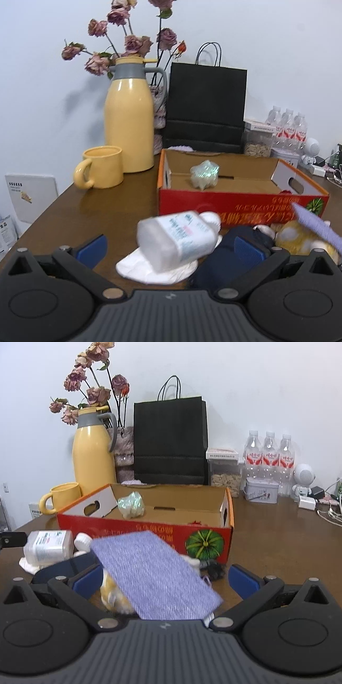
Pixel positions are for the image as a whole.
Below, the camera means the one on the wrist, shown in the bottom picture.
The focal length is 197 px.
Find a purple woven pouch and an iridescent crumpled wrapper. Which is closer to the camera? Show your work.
Purple woven pouch: pixel (156, 576), depth ≈ 20.2 cm
Iridescent crumpled wrapper: pixel (131, 505), depth ≈ 45.3 cm
Depths: 20.2 < 45.3
Closer to the camera: purple woven pouch
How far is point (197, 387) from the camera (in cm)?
60.1
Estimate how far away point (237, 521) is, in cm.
44.9
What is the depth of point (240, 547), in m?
0.350
